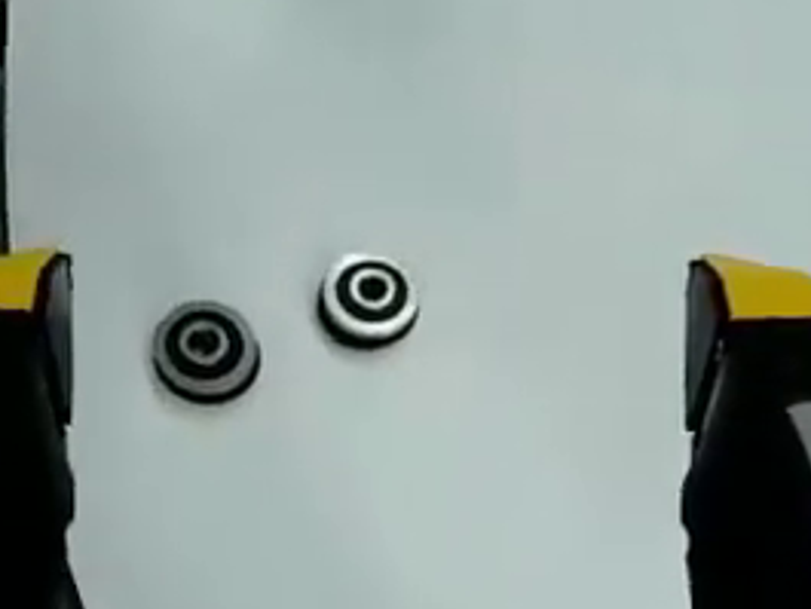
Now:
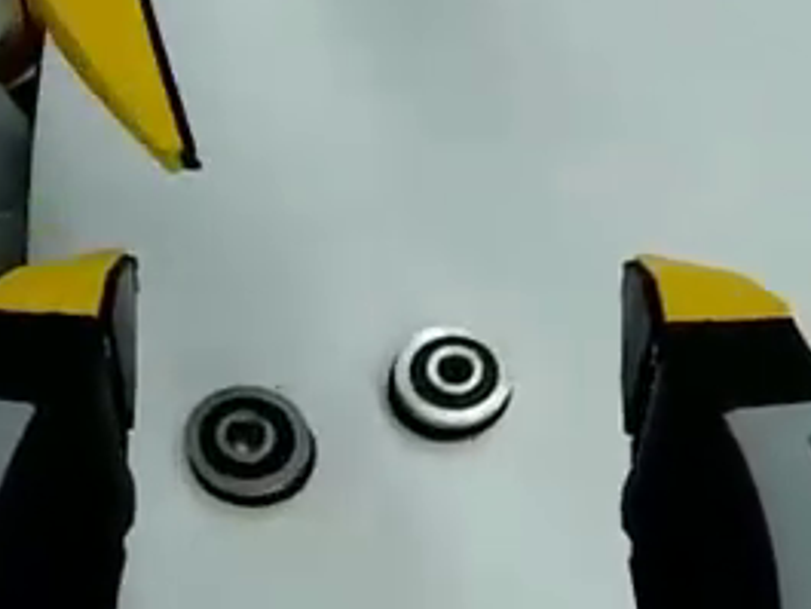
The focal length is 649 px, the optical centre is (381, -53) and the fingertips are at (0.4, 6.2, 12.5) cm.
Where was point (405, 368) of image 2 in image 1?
[331, 287]
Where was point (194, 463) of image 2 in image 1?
[159, 365]
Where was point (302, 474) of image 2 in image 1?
[250, 375]
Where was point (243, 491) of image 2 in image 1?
[202, 389]
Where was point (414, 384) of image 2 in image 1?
[340, 300]
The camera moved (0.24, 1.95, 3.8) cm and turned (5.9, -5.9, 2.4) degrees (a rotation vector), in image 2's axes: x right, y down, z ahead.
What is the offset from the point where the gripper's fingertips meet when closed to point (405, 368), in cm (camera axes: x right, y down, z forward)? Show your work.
Match in image 1: (331, 287)
Lens distortion: too large to triangulate
Depth by eye ≈ 19.0 cm
Right of the camera ≈ 0.8 cm
Down from the camera ≈ 14.5 cm
Offset = (right, down, depth) - fingertips = (0.8, 14.5, 19.0) - (0.4, 6.2, 12.5) = (0.4, 8.3, 6.5) cm
Would closing now pinch that exact spot? no
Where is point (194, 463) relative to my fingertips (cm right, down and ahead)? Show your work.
Match in image 1: (159, 365)
Lens distortion: noticeable, but triangulation still works here
Corrected for the turn = (159, 365) rotated by (-5.9, 5.9, -2.4) degrees = (237, 460)
Shift in x = 237 - 194 = 43 px
Pixels from centre = 237 - 381 = -144 px
Depth = (focal length · move right - pixels from centre · move ahead) / shift = (649 · 0.24 - (-144) · 3.8) / 43 = (155.76 - (-547.2)) / 43 = 702.96 / 43 = 16.3 cm
Right of the camera ≈ -6.4 cm
Down from the camera ≈ 17.7 cm
Offset = (right, down, depth) - fingertips = (-6.4, 17.7, 16.3) - (0.4, 6.2, 12.5) = (-6.8, 11.5, 3.8) cm
Would closing now pinch that exact spot? no
